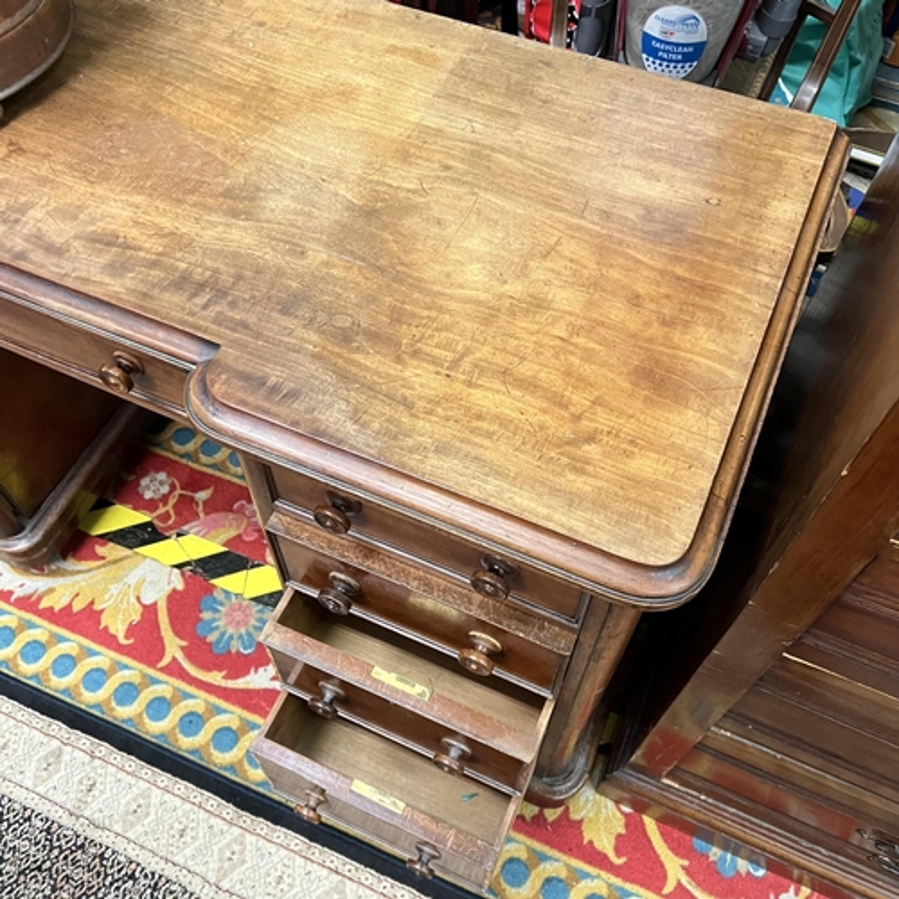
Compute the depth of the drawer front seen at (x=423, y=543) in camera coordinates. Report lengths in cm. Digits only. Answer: 130
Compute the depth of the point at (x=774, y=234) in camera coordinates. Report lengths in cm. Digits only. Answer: 132
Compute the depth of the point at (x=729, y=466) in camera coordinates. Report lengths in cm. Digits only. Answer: 118
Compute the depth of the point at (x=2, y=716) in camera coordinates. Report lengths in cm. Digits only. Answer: 187
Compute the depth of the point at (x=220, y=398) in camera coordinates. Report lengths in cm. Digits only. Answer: 121
